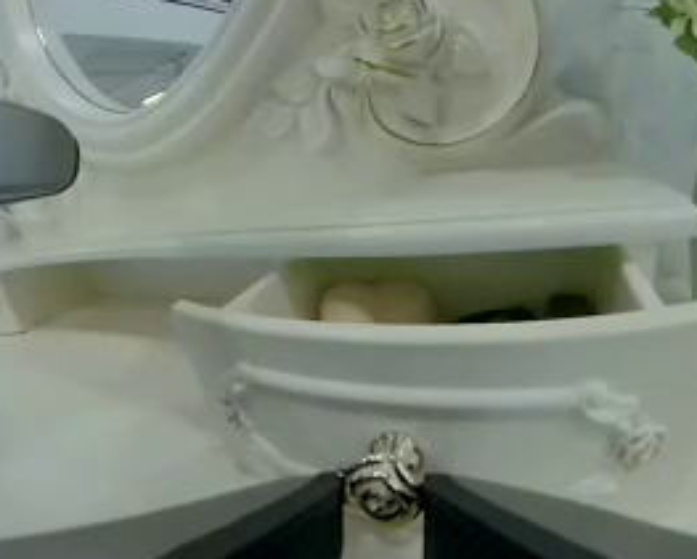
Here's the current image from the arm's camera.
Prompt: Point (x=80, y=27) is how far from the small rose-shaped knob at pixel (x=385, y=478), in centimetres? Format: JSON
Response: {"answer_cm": 482.8}

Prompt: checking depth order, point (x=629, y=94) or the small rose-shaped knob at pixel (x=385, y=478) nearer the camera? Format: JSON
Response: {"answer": "small rose-shaped knob at pixel (x=385, y=478)"}

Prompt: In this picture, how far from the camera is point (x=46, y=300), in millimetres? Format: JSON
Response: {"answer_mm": 409}

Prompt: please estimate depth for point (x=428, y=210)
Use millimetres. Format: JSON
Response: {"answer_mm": 144}

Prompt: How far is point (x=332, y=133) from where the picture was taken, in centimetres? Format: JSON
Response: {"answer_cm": 27.0}

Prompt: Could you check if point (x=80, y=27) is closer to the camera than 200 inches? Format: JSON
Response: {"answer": true}

